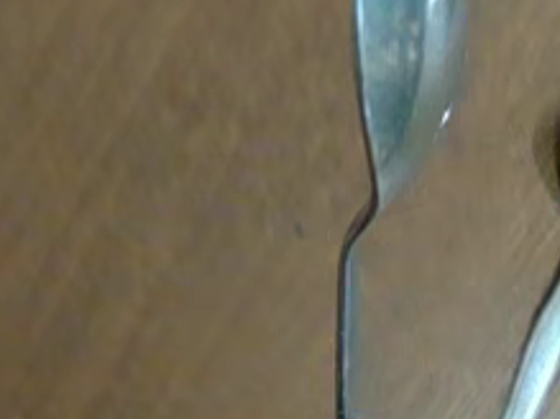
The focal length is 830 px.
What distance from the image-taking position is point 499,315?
0.238m

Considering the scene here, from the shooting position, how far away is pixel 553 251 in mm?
231

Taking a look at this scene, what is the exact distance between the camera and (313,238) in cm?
23.8

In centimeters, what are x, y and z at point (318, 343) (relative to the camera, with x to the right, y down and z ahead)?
(1.2, 3.9, 24.6)

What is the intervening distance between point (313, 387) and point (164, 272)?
0.055m

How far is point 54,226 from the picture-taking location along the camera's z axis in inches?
9.65

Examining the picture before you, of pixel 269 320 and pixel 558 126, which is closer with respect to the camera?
pixel 558 126

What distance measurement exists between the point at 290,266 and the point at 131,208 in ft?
0.158

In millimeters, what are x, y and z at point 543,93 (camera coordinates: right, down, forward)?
(72, -32, 221)

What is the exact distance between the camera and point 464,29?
218mm

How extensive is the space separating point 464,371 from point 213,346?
7.4 centimetres

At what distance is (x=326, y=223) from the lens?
237mm

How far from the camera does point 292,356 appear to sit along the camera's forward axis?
0.247 meters

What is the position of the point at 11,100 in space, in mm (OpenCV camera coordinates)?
(-74, -31, 237)

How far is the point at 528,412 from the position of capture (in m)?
0.244

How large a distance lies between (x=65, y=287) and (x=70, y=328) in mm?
13

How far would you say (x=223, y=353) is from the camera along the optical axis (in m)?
0.249

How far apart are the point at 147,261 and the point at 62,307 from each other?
0.097 feet

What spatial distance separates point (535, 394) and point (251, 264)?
92mm
